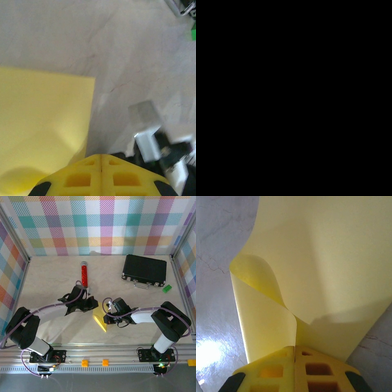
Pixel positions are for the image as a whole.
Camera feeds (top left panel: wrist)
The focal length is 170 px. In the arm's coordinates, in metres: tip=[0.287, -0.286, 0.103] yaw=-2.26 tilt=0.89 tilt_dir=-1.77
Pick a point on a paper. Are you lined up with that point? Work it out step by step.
Paper: at (35, 126)
Where the gripper would land if lowered vertically: (32, 135)
Offset right in the image ≈ 0.003 m
Offset up in the image ≈ 0.009 m
Image right, in the arm's axes = (cos(yaw), sin(yaw)) = (cos(-2.26), sin(-2.26)) = (-0.636, -0.772)
Image up, in the arm's axes = (-sin(yaw), cos(yaw)) = (0.772, -0.636)
Move = offset right × image right + offset up × image up = 0.003 × (-0.636, -0.772) + 0.009 × (0.772, -0.636) = (0.005, -0.008) m
Goal = tip + move = (0.287, -0.286) + (0.005, -0.008) = (0.292, -0.294) m
Length of the move = √(0.005² + (-0.008)²) = 0.009 m
Lined up (within 0.02 m)? 0.009 < 0.02, so yes
